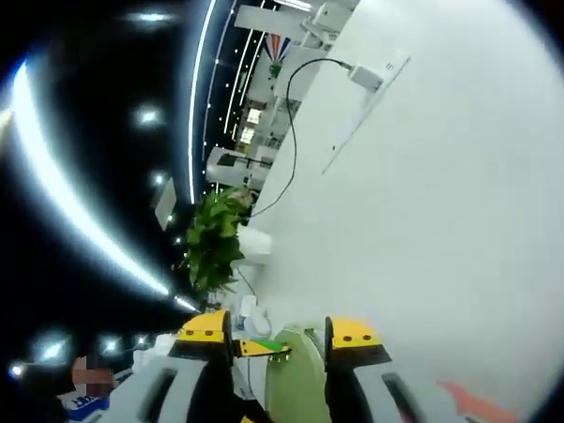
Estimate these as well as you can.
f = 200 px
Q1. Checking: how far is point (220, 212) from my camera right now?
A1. 580 millimetres

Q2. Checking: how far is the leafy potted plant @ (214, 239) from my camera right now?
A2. 590 millimetres

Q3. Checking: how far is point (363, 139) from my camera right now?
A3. 281 millimetres

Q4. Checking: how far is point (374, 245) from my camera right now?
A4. 205 millimetres

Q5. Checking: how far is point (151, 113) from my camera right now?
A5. 2579 millimetres

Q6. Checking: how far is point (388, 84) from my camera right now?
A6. 227 millimetres

